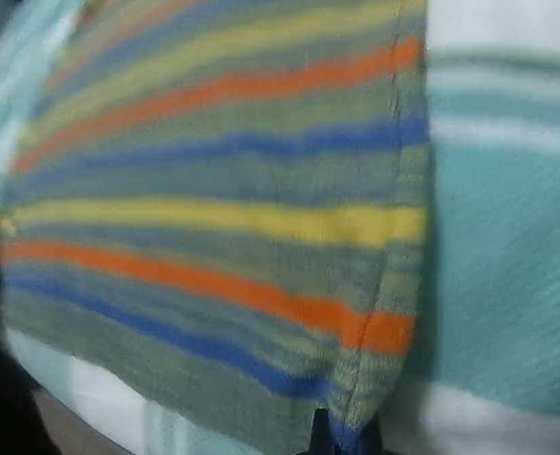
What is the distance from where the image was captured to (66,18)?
458 millimetres

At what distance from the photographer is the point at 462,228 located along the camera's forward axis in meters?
0.100

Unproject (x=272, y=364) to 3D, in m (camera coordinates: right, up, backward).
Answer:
(-0.003, -0.044, -0.129)

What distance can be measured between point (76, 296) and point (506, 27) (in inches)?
8.81

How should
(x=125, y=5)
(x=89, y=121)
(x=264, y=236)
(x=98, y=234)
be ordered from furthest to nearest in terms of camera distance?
(x=125, y=5) → (x=89, y=121) → (x=98, y=234) → (x=264, y=236)

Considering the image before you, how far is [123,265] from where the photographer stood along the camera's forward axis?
18.3 cm

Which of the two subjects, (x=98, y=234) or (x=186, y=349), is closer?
(x=186, y=349)

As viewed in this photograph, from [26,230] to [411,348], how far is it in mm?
280

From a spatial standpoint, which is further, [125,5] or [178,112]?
[125,5]

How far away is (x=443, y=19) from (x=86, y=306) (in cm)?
20.0

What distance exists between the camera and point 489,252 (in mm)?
95

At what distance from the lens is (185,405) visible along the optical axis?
15.5 cm

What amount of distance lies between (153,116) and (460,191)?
0.482ft

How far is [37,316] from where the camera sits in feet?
0.766

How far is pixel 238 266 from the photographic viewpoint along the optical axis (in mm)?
142

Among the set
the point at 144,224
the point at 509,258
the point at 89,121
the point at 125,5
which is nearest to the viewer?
the point at 509,258

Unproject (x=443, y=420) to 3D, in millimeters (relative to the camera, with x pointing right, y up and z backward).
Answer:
(43, -50, -95)

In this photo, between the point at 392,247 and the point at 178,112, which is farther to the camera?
the point at 178,112

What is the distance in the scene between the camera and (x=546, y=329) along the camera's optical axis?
0.271ft

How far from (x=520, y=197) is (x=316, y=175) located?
0.061m

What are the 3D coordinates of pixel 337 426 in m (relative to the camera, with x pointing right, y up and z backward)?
(0.014, -0.051, -0.099)

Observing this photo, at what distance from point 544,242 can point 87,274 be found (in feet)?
0.656

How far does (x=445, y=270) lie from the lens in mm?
101
